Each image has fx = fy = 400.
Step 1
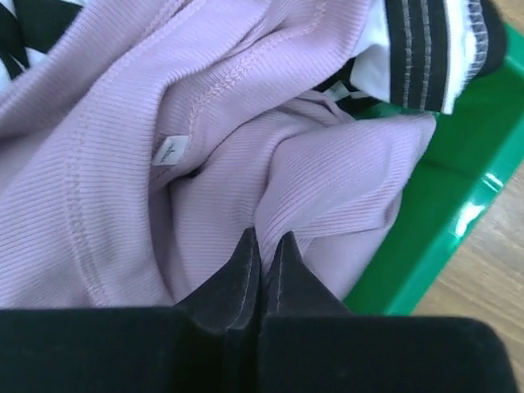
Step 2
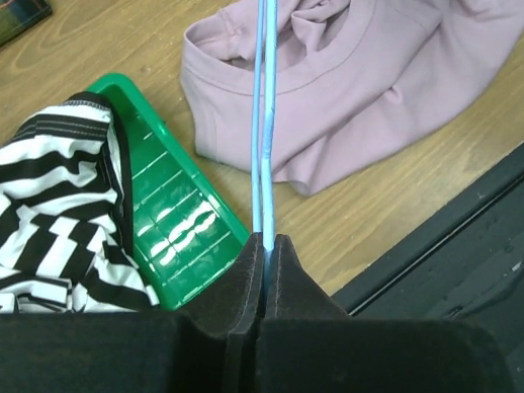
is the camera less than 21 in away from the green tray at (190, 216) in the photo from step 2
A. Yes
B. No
A
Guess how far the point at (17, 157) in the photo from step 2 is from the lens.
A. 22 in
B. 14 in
B
